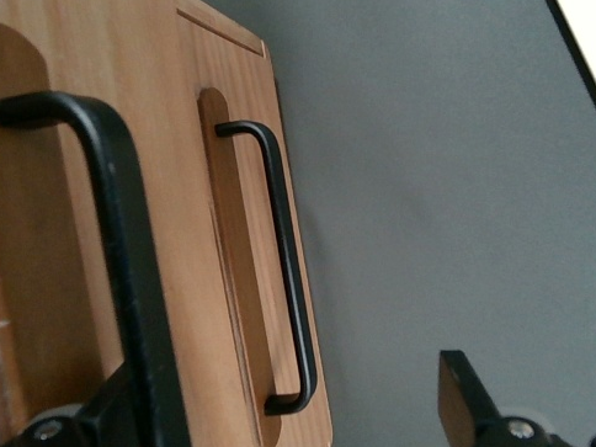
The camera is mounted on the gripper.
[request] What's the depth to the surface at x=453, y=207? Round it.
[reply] 36 centimeters
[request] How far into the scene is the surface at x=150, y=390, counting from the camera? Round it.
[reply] 11 centimeters
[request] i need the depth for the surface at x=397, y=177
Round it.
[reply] 37 centimeters
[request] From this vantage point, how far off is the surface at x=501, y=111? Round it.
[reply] 34 centimeters
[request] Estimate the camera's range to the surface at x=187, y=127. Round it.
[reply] 22 centimeters
